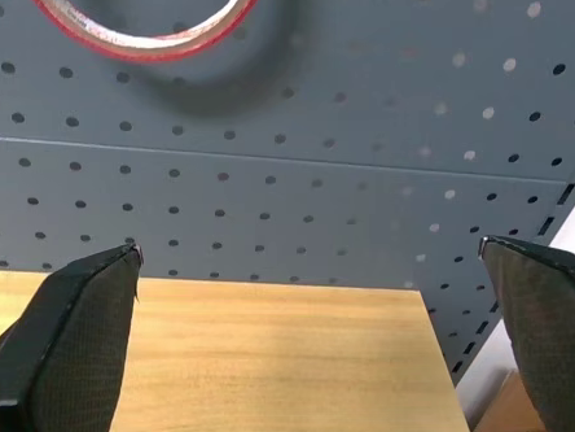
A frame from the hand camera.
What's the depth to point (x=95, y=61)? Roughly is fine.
21 cm.
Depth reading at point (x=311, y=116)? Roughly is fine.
24 cm.
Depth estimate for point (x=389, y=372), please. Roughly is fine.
29 cm.
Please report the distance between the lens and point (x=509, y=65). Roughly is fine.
23 cm.
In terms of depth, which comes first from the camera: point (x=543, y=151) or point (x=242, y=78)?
Point (x=242, y=78).
